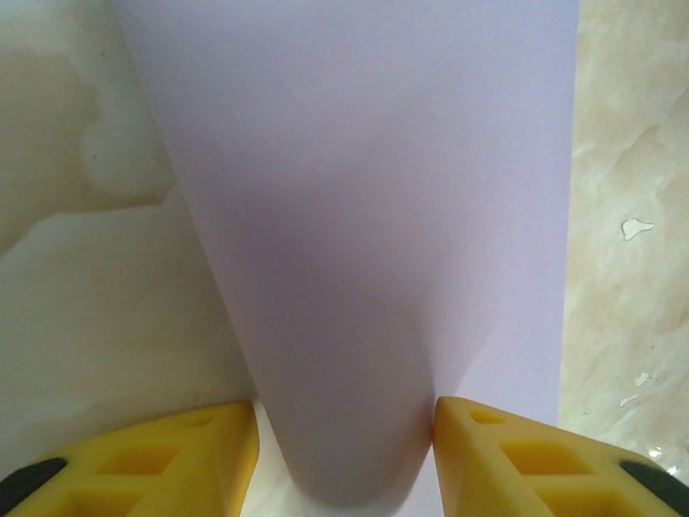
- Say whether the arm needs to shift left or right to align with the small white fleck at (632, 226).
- Right
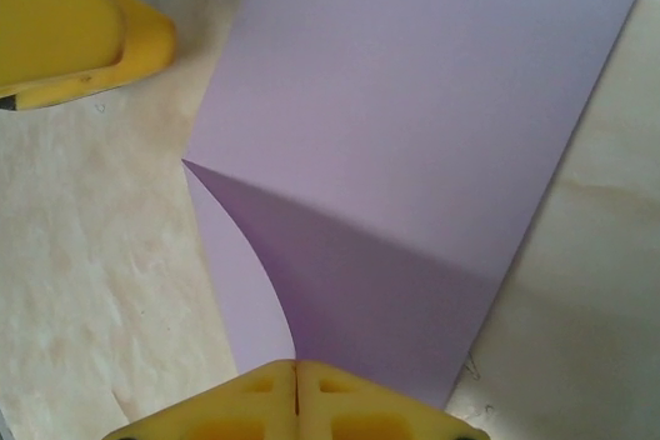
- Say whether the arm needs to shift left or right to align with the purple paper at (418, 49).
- Right
